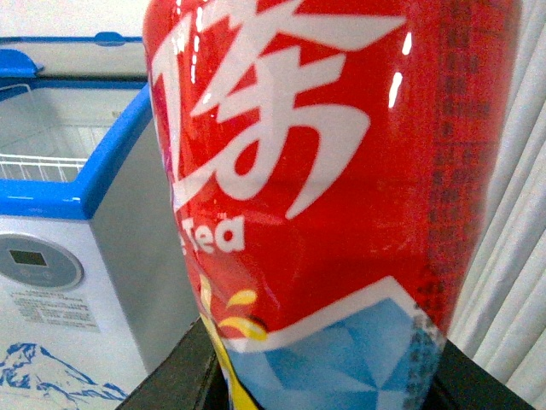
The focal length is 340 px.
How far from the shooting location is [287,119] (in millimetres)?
55

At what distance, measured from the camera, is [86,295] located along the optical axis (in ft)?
1.219

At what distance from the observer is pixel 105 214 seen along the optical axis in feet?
1.116

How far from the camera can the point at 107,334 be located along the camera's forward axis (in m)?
0.410

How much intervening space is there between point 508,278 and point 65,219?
485 millimetres

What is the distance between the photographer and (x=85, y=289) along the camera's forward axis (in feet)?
1.202

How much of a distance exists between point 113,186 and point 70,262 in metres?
0.088

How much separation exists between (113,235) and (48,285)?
95 millimetres

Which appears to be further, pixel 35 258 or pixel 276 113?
pixel 35 258

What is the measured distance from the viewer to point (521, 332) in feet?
1.259

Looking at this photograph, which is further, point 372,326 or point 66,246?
point 66,246

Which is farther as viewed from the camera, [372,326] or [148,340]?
[148,340]

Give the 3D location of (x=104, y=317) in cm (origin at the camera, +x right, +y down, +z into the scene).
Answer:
(-19.6, 12.5, 39.1)

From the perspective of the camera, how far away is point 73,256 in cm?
33.9

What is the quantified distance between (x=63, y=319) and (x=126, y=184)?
181 millimetres

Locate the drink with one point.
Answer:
(324, 171)

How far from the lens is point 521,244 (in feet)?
1.232

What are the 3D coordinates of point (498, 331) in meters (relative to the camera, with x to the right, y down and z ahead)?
(0.281, 0.153, 0.419)
